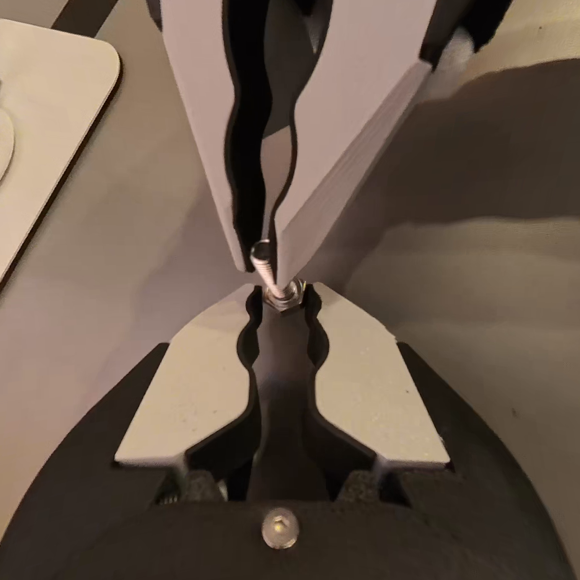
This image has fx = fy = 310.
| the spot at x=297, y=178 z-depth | 8 cm |
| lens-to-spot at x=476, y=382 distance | 12 cm |
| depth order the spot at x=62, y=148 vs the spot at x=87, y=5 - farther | The spot at x=87, y=5 |
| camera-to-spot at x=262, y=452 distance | 13 cm |
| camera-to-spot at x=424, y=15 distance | 6 cm |
